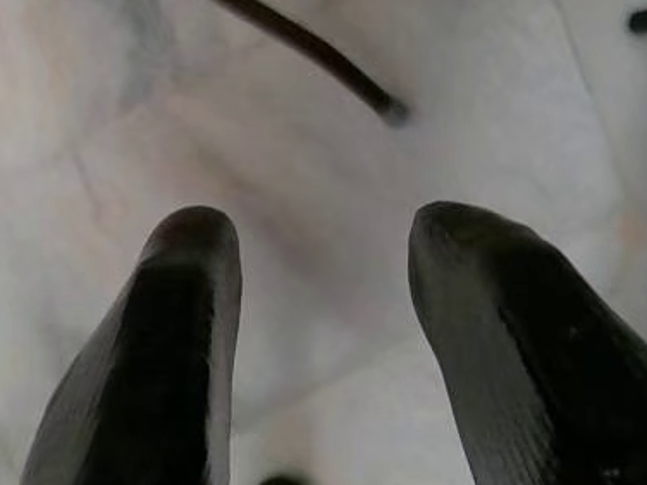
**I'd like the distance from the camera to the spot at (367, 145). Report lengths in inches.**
Around 27.2 inches.

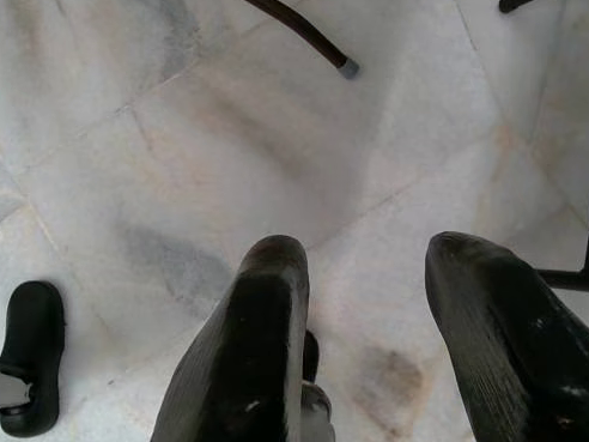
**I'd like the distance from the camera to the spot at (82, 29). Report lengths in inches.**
Around 28.6 inches.

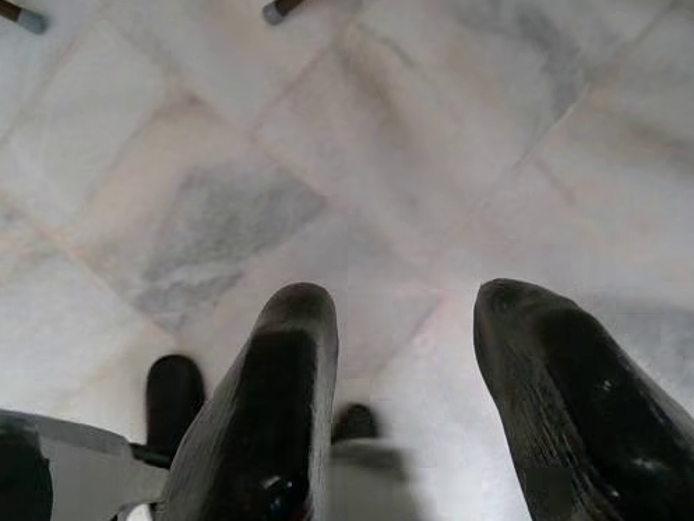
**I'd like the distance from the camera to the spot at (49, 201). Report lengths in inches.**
Around 28.0 inches.

